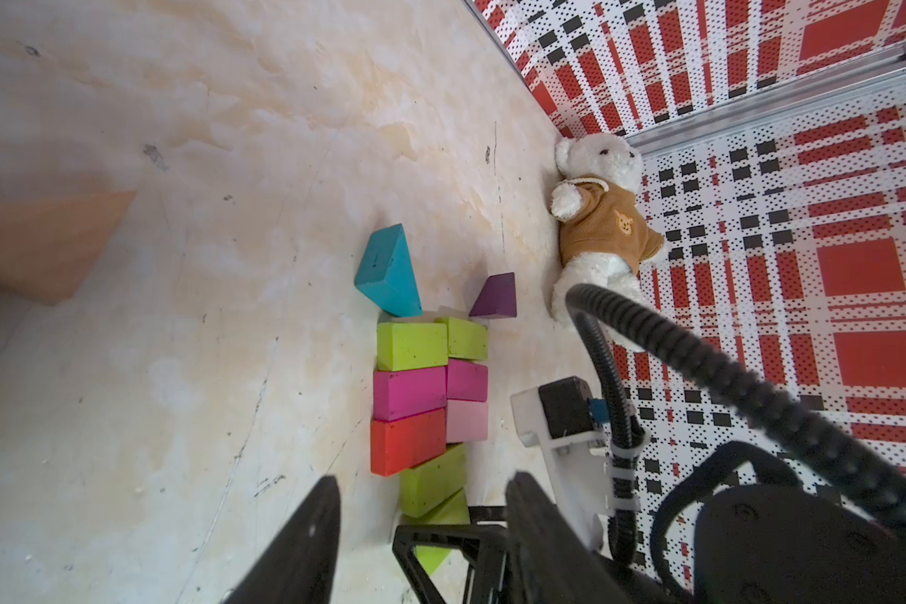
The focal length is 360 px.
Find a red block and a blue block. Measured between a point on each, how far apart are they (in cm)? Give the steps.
Red block: pixel (408, 441), depth ~ 23.7 cm
Blue block: pixel (383, 280), depth ~ 21.6 cm
Gap across the image ~ 9.9 cm
Depth gap = 23.7 - 21.6 = 2.1 cm
Distance = sqrt(gap across the image**2 + depth gap**2) = sqrt(9.9**2 + 2.1**2) = 10.1 cm
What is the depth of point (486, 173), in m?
0.389
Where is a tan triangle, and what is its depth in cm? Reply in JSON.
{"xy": [29, 247], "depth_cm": 10.5}
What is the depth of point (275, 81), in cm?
20.6
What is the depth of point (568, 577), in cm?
6.2
